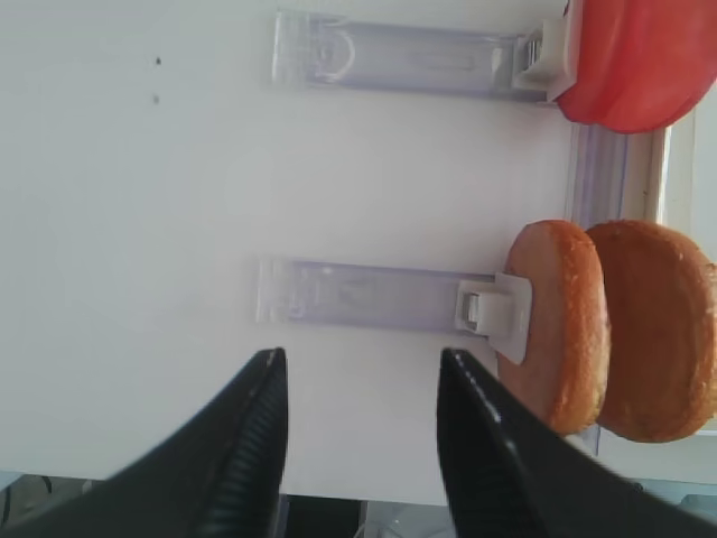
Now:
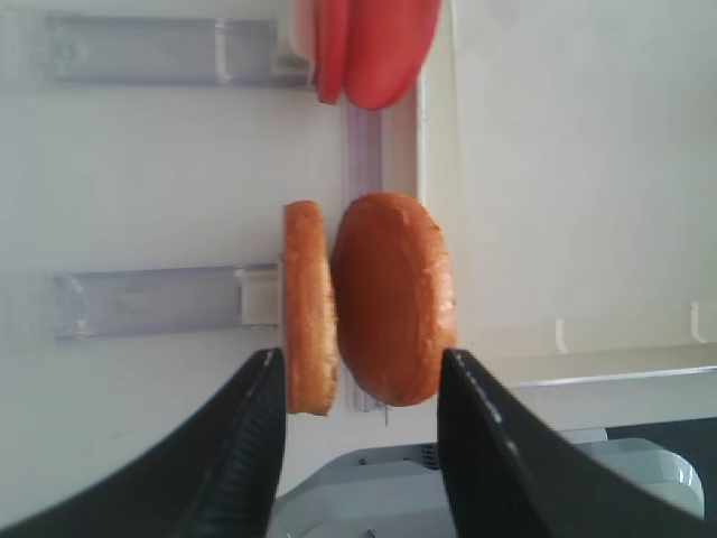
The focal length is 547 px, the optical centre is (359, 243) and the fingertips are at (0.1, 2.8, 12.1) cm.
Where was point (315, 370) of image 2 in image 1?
[585, 396]
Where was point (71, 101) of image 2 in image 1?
[324, 101]
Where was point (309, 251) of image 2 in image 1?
[588, 275]
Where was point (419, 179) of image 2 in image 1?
[656, 208]
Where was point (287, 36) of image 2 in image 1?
[558, 54]
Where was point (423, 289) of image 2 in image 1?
[703, 330]
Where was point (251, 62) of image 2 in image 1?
[494, 74]
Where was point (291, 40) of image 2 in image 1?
[564, 58]
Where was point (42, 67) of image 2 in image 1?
[305, 68]
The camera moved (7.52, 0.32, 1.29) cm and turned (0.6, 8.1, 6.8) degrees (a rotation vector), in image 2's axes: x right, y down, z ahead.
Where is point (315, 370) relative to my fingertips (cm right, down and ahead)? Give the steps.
Match in image 1: (585, 396)
Lens distortion: small
Without the rotation = (585, 396) rotated by (-0.6, -8.1, -6.8) degrees = (515, 373)
Parallax in x = 515 - 315 = 200 px
Pixels from centre = 515 - 359 = 156 px
Depth = (focal length * move right - pixels from centre * move ahead) / parallax = (547 * 7.52 - 156 * 1.29) / 200 = (4113.44 - 201.24) / 200 = 3912.2 / 200 = 19.6 cm
Right of the camera = (x - centre x) * depth / focal length = (315 - 359) * 19.6 / 547 = -1.6 cm
Down from the camera = (y - centre y) * depth / focal length = (370 - 243) * 19.6 / 547 = 4.6 cm
From the fingertips = (right, down, depth) - fingertips = (-1.6, 4.6, 19.6) - (0.1, 2.8, 12.1) = (-1.7, 1.8, 7.5) cm
Is that point where the fingertips would close? no
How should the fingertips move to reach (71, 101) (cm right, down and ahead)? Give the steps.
Match in image 1: (324, 101)
Lens distortion: small
Without the rotation = (324, 101) rotated by (-0.6, -8.1, -6.8) degrees = (229, 114)
Parallax in x = 229 - 71 = 158 px
Pixels from centre = 229 - 359 = -130 px
Depth = (focal length * move right - pixels from centre * move ahead) / parallax = (547 * 7.52 - (-130) * 1.29) / 158 = (4113.44 - (-167.7)) / 158 = 4281.14 / 158 = 27.1 cm
Right of the camera ≈ -14.1 cm
Down from the camera ≈ -7.0 cm
From the fingertips = (right, down, depth) - fingertips = (-14.1, -7.0, 27.1) - (0.1, 2.8, 12.1) = (-14.2, -9.8, 15.0) cm
Is that point where the fingertips would close? no
